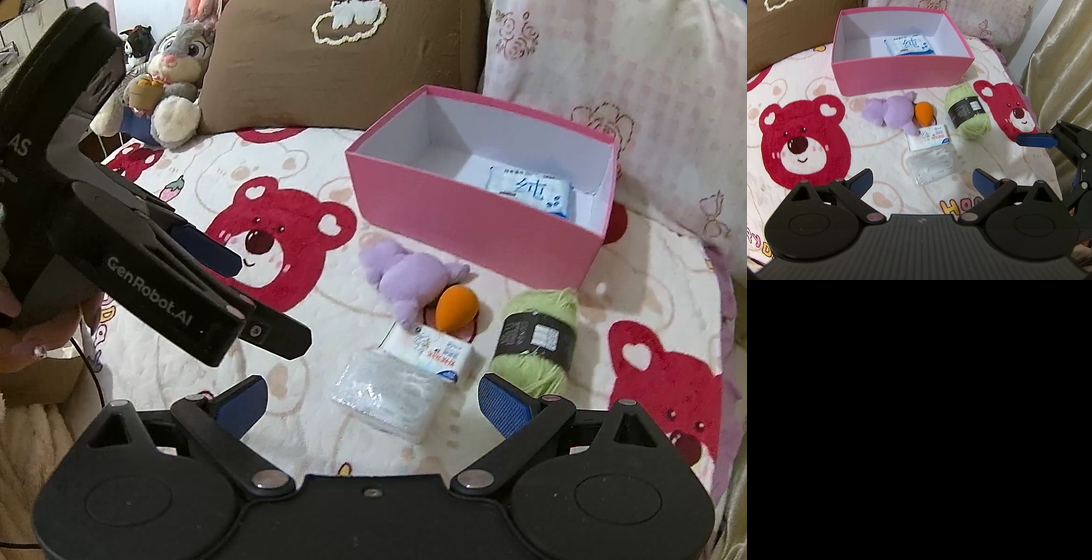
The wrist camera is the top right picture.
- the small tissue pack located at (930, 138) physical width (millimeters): 43
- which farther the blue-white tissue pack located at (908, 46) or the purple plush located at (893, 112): blue-white tissue pack
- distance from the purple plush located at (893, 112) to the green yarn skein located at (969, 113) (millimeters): 144
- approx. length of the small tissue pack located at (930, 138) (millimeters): 84
